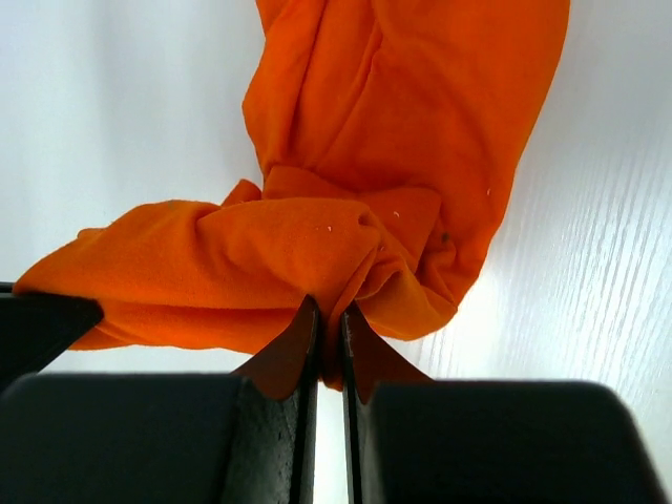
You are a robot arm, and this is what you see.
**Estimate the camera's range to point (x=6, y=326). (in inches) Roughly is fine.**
Roughly 5 inches.

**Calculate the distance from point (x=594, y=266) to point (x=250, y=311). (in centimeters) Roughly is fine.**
Estimated: 19 centimeters.

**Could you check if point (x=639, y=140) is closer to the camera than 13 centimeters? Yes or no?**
no

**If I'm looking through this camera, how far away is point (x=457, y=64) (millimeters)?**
It's about 205 millimeters away.

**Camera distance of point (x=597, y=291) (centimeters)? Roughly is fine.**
Depth: 22 centimeters.

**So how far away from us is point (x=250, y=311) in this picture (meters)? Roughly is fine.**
0.15 meters from the camera.

